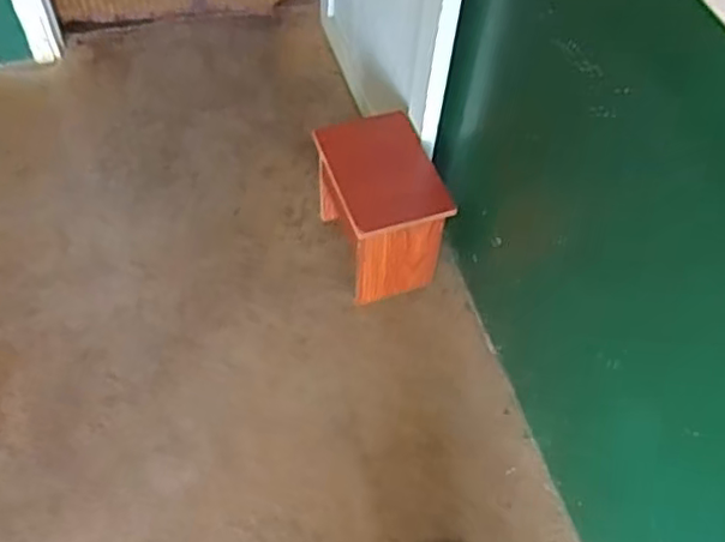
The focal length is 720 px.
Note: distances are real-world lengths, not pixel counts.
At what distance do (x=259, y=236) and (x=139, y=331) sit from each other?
1.160 ft

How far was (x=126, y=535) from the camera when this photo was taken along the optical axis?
131.9 cm

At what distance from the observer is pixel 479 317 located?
62.28 inches

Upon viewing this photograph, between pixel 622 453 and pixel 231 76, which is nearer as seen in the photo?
pixel 622 453

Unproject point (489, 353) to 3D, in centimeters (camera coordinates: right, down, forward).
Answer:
(27.1, 17.6, 154.3)

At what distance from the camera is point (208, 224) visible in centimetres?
175.2

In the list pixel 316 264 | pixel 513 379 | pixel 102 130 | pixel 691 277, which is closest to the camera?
pixel 691 277

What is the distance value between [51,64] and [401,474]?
1.474 meters

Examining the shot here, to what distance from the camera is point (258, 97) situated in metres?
2.016

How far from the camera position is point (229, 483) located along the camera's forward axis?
139.4cm

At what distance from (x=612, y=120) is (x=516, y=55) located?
304 millimetres

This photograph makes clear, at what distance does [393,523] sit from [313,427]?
0.245 meters

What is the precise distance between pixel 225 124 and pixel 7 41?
24.30 inches

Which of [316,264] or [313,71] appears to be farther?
[313,71]

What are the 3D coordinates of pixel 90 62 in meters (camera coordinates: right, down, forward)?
(-0.775, -0.594, 2.056)

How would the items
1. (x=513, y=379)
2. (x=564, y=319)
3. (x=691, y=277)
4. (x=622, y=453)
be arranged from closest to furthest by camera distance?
(x=691, y=277)
(x=622, y=453)
(x=564, y=319)
(x=513, y=379)

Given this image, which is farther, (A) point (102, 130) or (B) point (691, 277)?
(A) point (102, 130)

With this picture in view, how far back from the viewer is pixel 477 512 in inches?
52.96

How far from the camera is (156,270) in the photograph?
1655mm

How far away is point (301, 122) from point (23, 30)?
2.560 ft

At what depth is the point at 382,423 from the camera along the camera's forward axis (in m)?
1.465

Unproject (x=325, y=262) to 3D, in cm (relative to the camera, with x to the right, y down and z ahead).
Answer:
(-8.4, -2.1, 164.6)

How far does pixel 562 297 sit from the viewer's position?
124.7 cm
